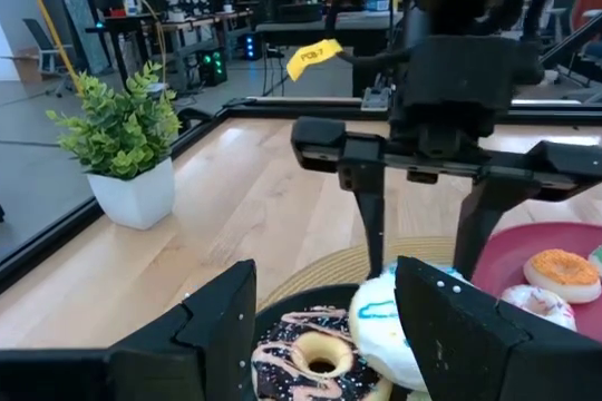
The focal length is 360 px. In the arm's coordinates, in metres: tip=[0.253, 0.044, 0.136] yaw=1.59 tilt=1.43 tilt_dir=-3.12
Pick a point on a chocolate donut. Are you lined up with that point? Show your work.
Chocolate donut: at (320, 357)
Going straight down, the gripper lands: below the picture
Gap right in the picture: about 0.003 m
Gap up in the picture: about 0.066 m
Picture right, in the arm's axes = (cos(yaw), sin(yaw)) = (cos(1.59), sin(1.59)) = (-0.019, 1.000)
Picture up, in the arm's axes = (-sin(yaw), cos(yaw)) = (-1.000, -0.019)
Move = gap right * picture right + gap up * picture up = 0.003 * (-0.019, 1.000) + 0.066 * (-1.000, -0.019) = (-0.066, 0.002) m
Target = tip + move = (0.253, 0.044) + (-0.066, 0.002) = (0.187, 0.046) m
Distance to move = sqrt((-0.066)^2 + 0.002^2) = 0.066 m
Lined up (within 0.02 m)? 0.066 >= 0.02, so no
